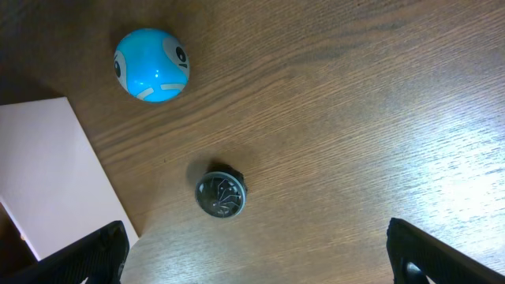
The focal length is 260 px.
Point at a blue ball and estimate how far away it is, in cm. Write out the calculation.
Pixel: (151, 60)
Edges: (114, 65), (188, 65)
Size in pixels = 188 − 114 = 74 px
Actual size ≈ 5.8 cm
Distance from the camera = focal length × actual size / size in pixels = 260 × 5.8 / 74 = 20.4 cm
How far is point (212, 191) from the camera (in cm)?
25.5
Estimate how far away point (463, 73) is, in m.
0.212
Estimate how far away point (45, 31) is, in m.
0.262
